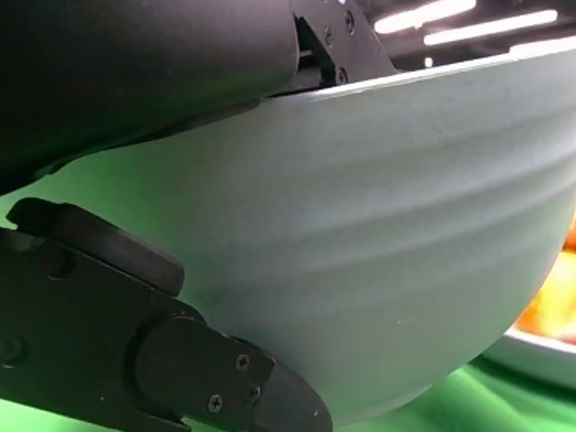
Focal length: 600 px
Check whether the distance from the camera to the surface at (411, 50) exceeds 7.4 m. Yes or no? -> no
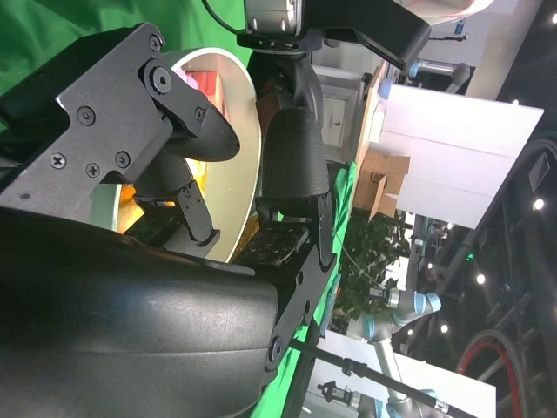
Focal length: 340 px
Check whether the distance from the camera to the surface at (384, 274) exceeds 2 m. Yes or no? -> yes
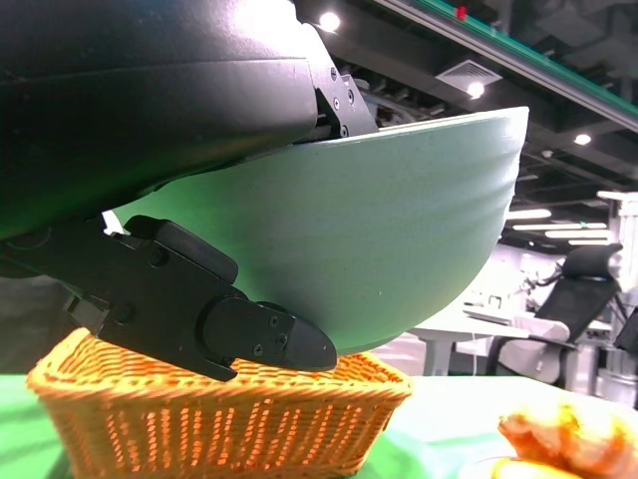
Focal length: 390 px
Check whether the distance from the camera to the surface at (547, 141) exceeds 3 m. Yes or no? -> yes
